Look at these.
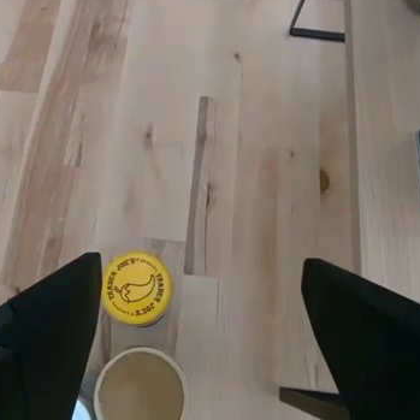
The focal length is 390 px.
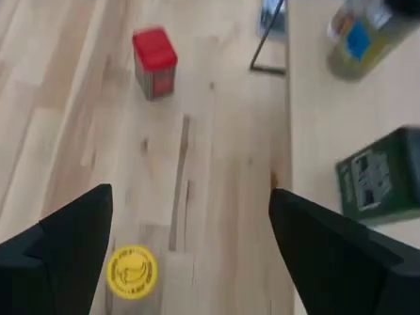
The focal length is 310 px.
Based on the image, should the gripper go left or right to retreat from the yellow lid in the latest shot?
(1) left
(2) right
2
